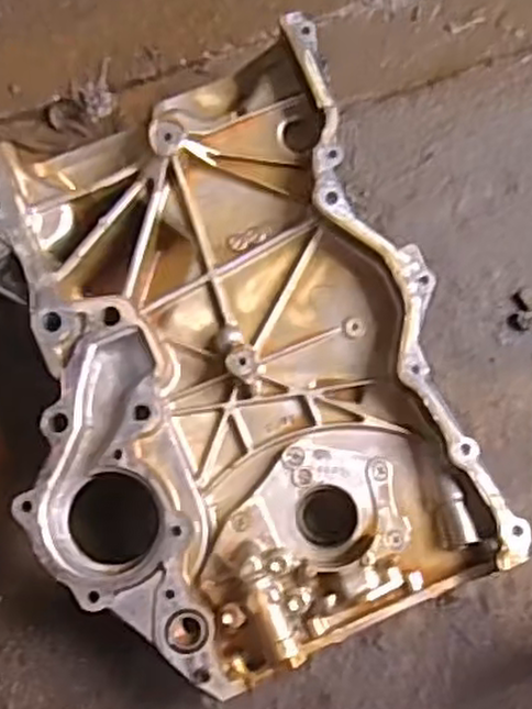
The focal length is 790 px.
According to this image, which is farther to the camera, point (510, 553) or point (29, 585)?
point (29, 585)

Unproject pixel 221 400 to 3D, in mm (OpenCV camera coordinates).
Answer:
(-29, 32, 537)

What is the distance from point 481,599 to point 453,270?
9.43 inches

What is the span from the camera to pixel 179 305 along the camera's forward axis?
55.0 cm

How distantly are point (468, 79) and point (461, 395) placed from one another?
25.4cm

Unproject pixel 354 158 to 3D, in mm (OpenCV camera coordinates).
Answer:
(69, -149, 620)

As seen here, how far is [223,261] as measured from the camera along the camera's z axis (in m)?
0.56

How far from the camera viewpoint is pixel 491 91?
0.63 m

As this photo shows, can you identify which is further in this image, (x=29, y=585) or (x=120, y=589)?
(x=29, y=585)

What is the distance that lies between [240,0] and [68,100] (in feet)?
0.52

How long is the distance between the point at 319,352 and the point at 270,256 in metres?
0.07

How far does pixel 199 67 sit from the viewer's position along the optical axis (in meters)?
0.65

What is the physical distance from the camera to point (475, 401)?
56.6 centimetres

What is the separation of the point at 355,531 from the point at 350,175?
0.27 m

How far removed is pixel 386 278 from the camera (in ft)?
1.75

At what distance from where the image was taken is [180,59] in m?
0.66

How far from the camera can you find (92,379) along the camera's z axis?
0.53 metres

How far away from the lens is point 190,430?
1.741 ft

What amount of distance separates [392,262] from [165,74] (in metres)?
0.27

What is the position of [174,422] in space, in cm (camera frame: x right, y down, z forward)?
(-6.0, 4.6, 53.1)
